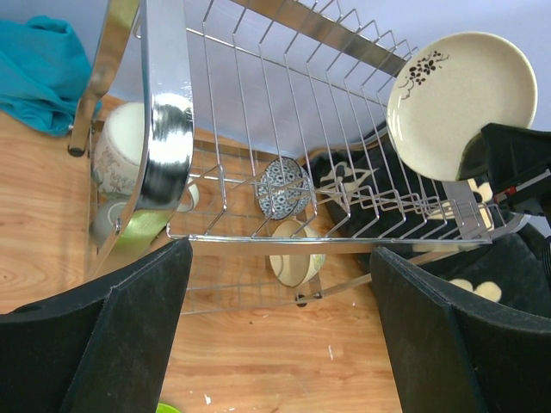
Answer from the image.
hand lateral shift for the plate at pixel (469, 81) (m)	right by 0.196
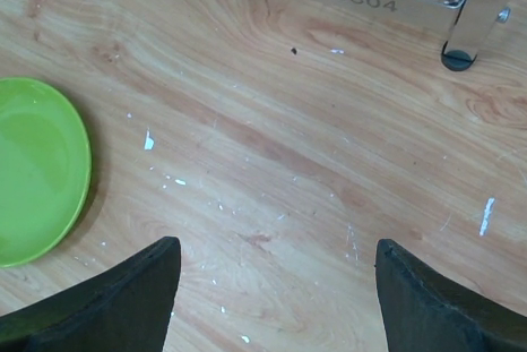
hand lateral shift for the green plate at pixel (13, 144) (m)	left by 0.225
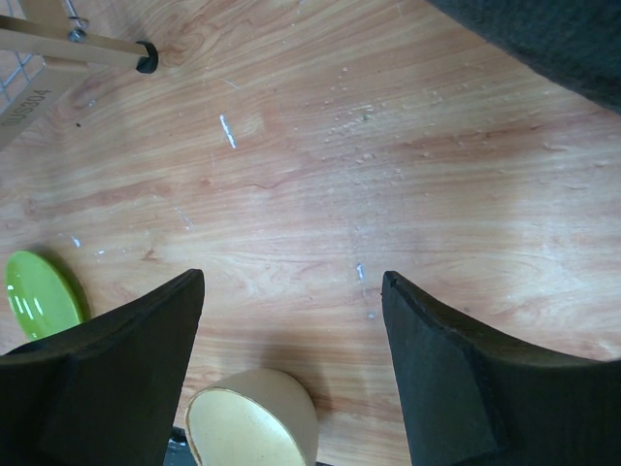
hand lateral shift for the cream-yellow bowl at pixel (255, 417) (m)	left by 0.030
